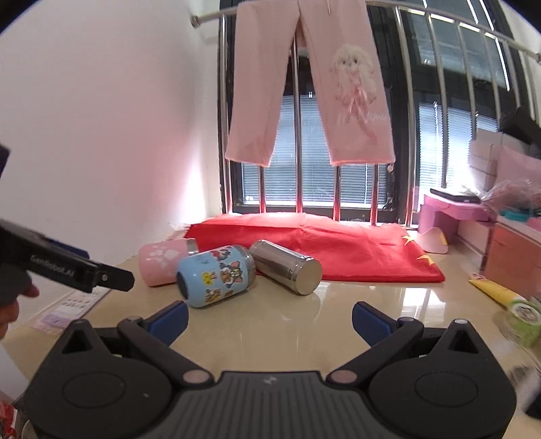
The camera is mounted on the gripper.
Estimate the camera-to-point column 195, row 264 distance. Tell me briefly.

Estimated at 366 mm.

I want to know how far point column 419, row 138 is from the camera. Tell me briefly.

The depth is 749 mm.

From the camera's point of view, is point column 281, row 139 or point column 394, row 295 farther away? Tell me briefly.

I think point column 281, row 139.

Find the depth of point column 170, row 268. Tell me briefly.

434 mm or so.

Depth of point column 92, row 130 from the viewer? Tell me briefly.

Roughly 433 mm.

